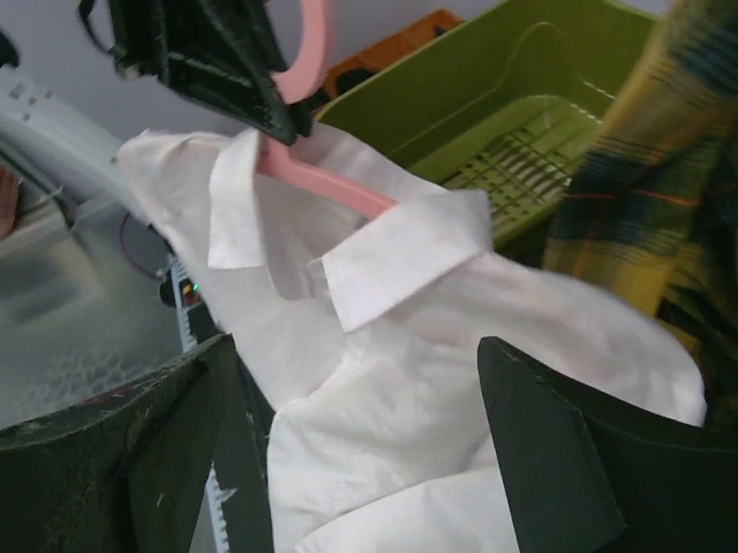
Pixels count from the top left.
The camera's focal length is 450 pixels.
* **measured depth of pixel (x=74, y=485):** 64 millimetres
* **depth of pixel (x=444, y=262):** 235 millimetres
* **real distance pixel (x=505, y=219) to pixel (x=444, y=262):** 357 millimetres
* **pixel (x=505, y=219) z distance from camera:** 561 millimetres
